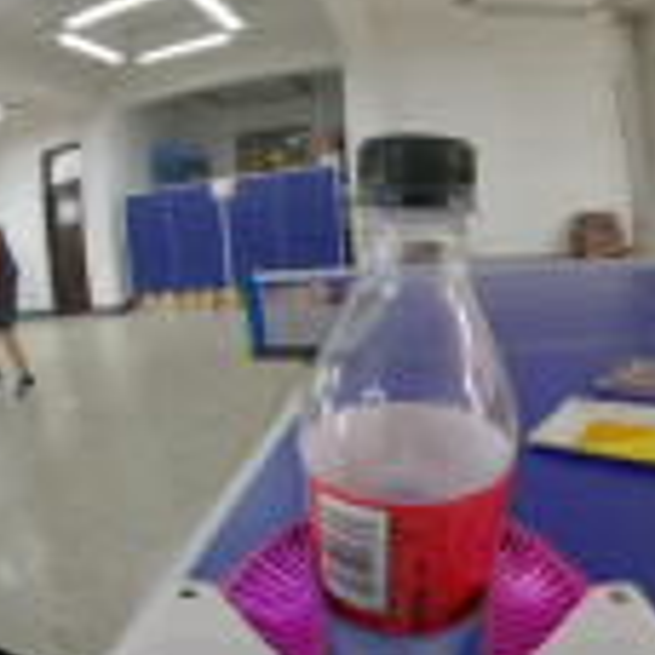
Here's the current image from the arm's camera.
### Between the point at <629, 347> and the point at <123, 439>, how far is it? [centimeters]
245.5 centimeters.

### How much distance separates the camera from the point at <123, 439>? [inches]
98.7 inches.

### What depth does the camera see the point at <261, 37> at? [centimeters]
580.9 centimeters.

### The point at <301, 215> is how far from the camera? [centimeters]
598.0 centimeters.

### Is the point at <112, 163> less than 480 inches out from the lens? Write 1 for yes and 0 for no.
1

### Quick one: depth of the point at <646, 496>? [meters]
0.349 meters.

